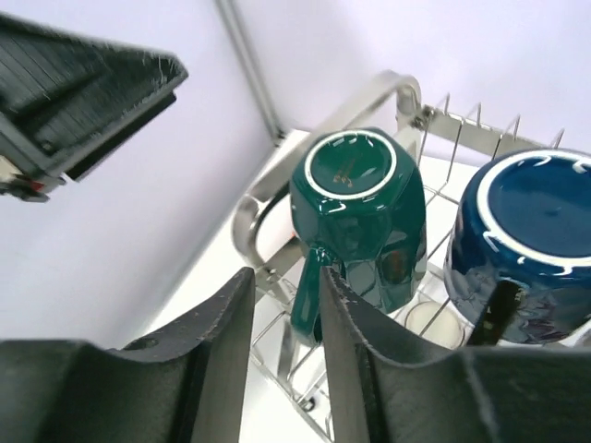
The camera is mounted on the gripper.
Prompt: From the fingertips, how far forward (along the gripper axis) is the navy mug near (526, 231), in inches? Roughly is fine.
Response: roughly 1 in

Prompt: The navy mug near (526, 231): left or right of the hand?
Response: right

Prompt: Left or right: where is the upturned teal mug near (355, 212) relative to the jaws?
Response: right

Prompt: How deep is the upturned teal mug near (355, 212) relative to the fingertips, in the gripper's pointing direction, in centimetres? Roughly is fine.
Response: roughly 3 cm

